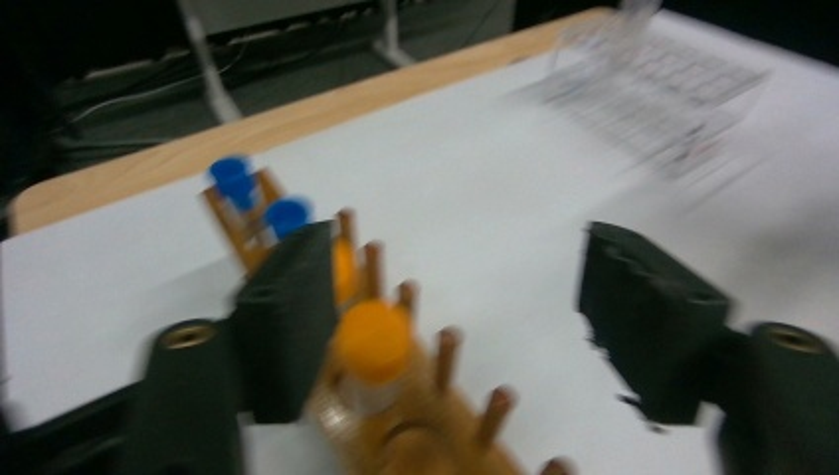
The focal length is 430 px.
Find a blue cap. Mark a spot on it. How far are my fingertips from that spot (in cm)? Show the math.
Where the fingertips would meet: pixel (456, 266), depth ≈ 11.4 cm
Blue cap: pixel (287, 212), depth ≈ 15.4 cm
Ahead = object depth - fingertip depth = 15.4 - 11.4 = 4.0 cm
Right of the fingertips ≈ -5.7 cm
Down from the fingertips ≈ -1.7 cm
Total distance = √(ahead² + right² + down²) = √(4.0² + (-5.7)² + (-1.7)²) = 7.2 cm
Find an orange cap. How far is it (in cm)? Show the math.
Position in the image: (374, 327)
Edge pixels: (372, 301), (372, 382)
Apparent span = 382 - 301 = 81 px
Actual span ≈ 2.2 cm
Distance from the camera = focal length · actual span / apparent span = 430 · 2.2 / 81 = 11.7 cm
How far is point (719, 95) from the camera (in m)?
0.319
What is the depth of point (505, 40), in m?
0.597
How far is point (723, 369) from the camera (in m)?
0.068
